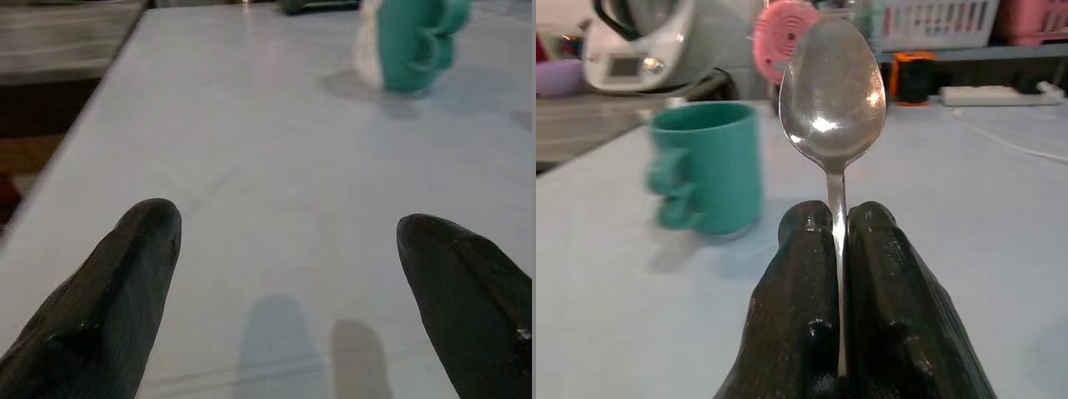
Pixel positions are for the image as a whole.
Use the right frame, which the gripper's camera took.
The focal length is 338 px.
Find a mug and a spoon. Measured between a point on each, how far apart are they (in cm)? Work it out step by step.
Mug: pixel (706, 176), depth ≈ 23.2 cm
Spoon: pixel (832, 91), depth ≈ 12.5 cm
Gap in the image plane ≈ 8.2 cm
Depth gap = 23.2 - 12.5 = 10.7 cm
Straight-line distance = √(gap in the image plane² + depth gap²) = √(8.2² + 10.7²) = 13.5 cm
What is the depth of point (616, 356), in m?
0.183
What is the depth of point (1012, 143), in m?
0.432
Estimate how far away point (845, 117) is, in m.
0.122
